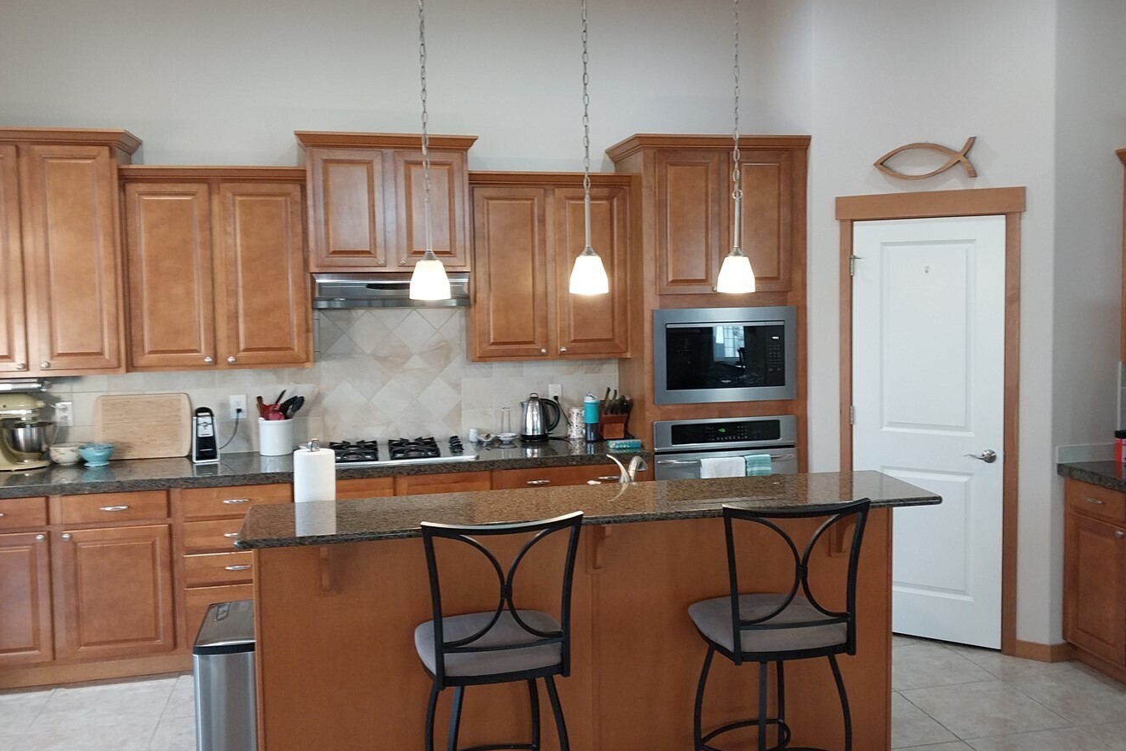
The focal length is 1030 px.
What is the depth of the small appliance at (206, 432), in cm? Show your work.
Opposite edges: (205, 406), (205, 464)
True span ≈ 27.9 cm
Span in the image = 464 - 406 = 58 px
Depth = focal length * true span / span in the image = 1030 * 27.9 / 58 = 495.5 cm
